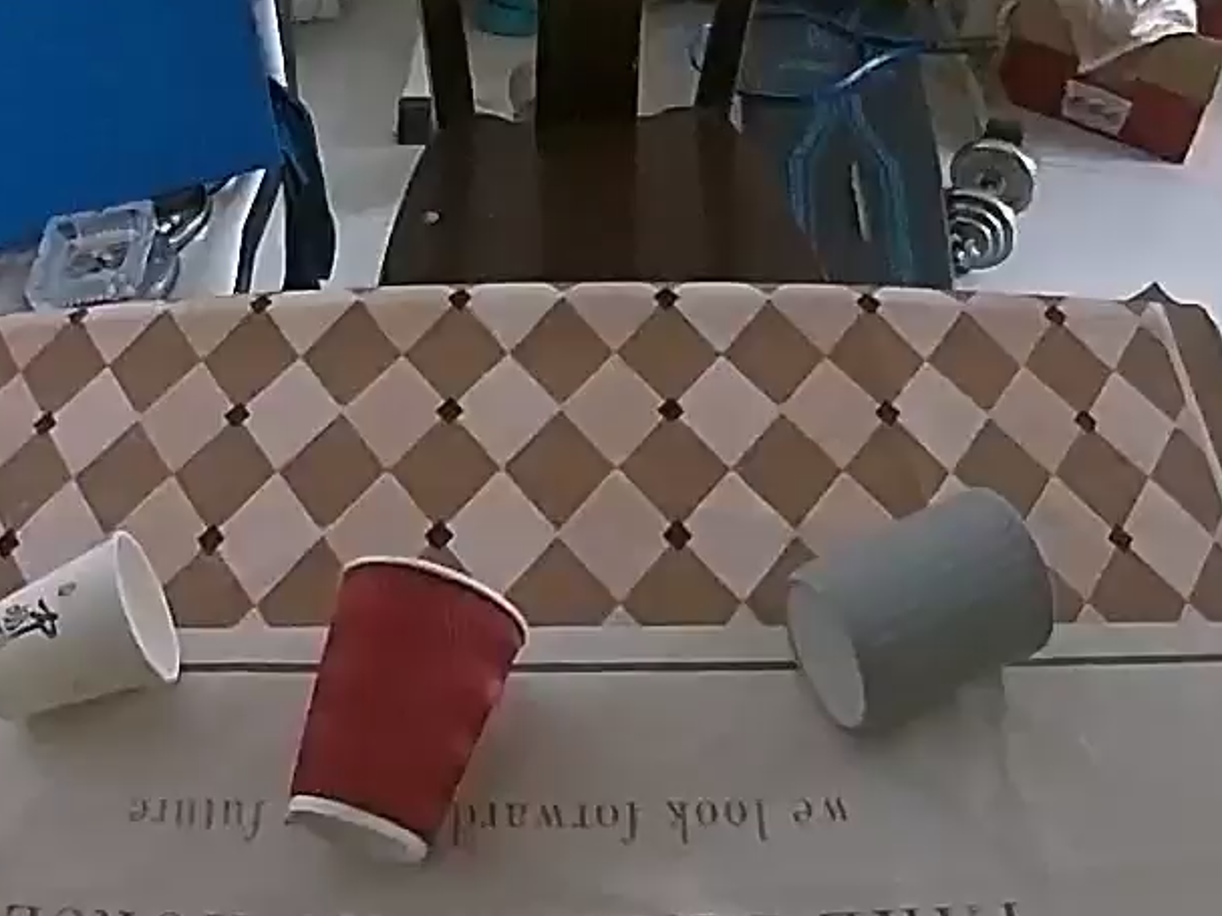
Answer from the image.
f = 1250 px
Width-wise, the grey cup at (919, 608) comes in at 8.0 cm.
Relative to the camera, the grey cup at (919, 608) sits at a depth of 53.1 cm.
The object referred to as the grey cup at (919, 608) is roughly 12.3 cm long.
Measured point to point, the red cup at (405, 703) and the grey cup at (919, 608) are 22.0 cm apart.
